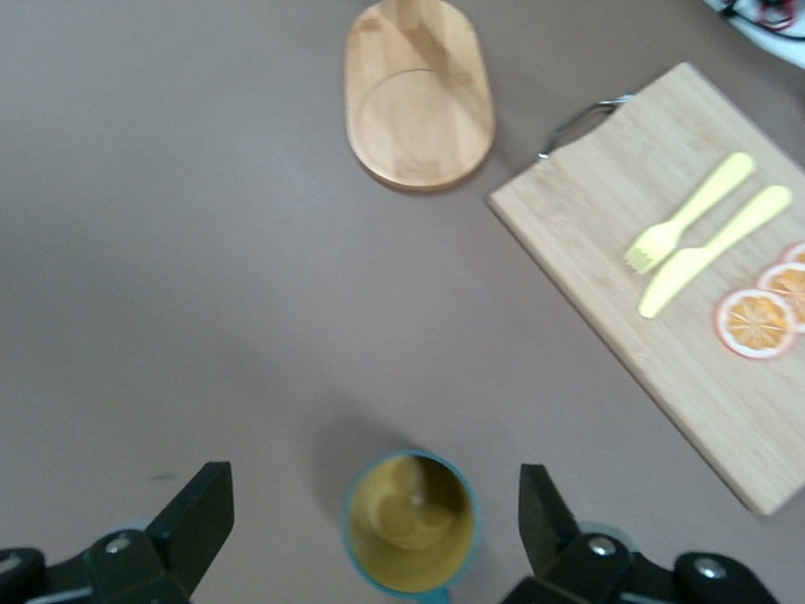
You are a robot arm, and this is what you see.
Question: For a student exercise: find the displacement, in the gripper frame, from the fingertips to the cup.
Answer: 14 mm right, 107 mm down and 185 mm forward

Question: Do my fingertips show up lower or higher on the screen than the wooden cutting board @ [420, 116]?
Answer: lower

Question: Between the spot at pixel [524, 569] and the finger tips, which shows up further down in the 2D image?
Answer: the spot at pixel [524, 569]

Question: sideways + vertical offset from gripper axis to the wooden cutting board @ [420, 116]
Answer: 23 mm right and 216 mm up

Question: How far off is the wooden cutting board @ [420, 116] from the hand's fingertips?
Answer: 384 mm

